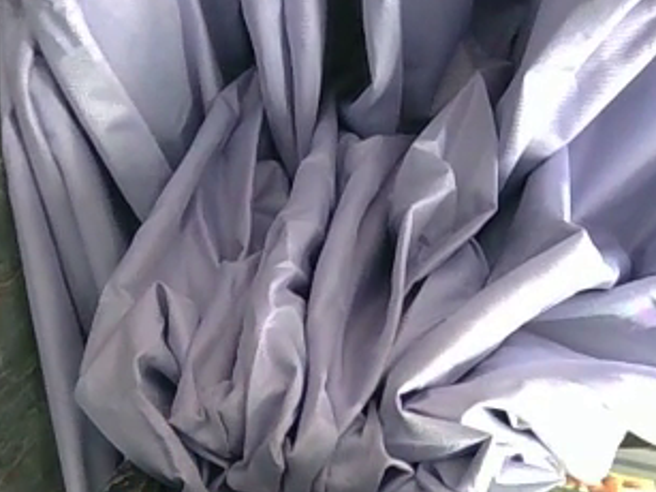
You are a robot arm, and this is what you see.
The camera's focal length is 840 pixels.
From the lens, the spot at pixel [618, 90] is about 11.9 cm away.
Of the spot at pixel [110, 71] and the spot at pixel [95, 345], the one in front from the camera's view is the spot at pixel [95, 345].
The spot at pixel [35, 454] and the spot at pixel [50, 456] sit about 0.5 cm from each other.
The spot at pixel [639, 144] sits 12.5 cm from the camera.
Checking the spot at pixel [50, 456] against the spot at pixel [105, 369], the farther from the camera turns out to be the spot at pixel [50, 456].
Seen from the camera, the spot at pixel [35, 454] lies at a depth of 16.9 cm.
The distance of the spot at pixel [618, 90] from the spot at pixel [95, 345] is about 8.1 cm.
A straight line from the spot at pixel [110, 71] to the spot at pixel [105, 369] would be 5.2 cm long.
